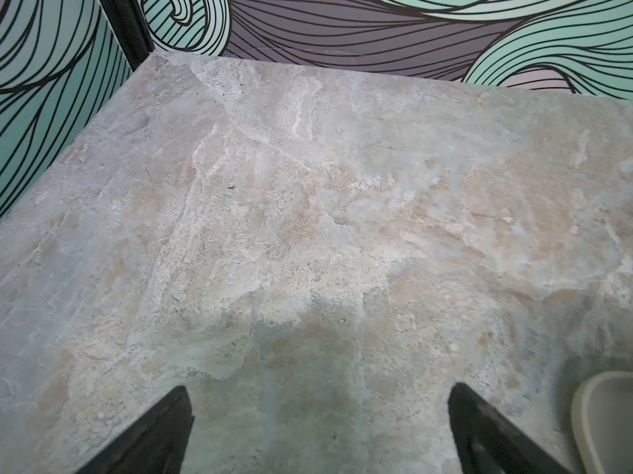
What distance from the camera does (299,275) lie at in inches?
7.28

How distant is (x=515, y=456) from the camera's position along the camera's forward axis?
0.061 meters

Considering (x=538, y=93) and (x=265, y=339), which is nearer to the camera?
(x=265, y=339)

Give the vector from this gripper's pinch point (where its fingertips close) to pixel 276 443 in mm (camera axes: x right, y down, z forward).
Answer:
(-20, 44, 39)

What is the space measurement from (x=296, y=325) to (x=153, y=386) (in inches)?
3.28

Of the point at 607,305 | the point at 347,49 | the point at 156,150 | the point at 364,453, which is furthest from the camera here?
the point at 347,49

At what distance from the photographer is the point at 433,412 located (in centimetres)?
14.2

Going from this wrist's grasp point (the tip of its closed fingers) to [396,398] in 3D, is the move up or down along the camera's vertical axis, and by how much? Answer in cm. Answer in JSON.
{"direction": "down", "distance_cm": 3.1}

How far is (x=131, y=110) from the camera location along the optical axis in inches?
10.98

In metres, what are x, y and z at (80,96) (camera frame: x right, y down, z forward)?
(-0.269, -0.149, 0.309)

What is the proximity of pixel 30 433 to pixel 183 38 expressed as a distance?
0.424m

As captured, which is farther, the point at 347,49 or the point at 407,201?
the point at 347,49

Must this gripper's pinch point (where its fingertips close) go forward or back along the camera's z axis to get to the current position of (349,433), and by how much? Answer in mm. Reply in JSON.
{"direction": "forward", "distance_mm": 43}

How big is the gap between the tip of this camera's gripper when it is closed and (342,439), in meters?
0.062

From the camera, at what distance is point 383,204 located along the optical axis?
0.740 feet

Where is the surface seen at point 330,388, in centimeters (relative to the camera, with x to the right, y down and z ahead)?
(0.8, 7.9, 14.7)

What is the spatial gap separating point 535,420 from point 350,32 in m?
0.407

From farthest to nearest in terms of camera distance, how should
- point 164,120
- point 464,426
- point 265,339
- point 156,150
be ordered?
point 164,120 → point 156,150 → point 265,339 → point 464,426

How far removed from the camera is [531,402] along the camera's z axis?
0.147 meters

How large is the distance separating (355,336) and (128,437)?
0.393 ft

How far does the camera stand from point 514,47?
349 mm

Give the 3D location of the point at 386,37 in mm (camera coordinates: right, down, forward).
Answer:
(91, -242, 352)

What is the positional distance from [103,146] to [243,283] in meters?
0.193

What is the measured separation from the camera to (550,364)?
15.9 cm

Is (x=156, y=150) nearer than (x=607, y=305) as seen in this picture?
No

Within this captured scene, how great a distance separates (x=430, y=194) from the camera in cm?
23.3

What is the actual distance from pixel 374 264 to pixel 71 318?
0.196 metres
